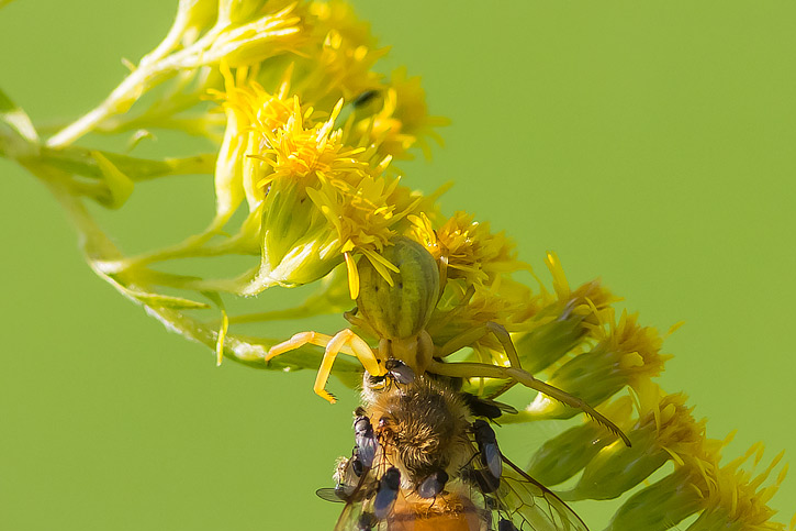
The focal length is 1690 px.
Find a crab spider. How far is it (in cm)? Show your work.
Pixel: (433, 362)
Edge pixels: (269, 349), (624, 433)
Size in pixels = sqrt((624 - 269)**2 + (433 - 349)**2) = 365 px
Real size ~ 1.6 cm
Distance from the camera = focal length * real size / size in pixels = 1690 * 1.6 / 365 = 7.4 cm
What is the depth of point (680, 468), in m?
0.07
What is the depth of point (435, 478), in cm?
7.3
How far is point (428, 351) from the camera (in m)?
0.07
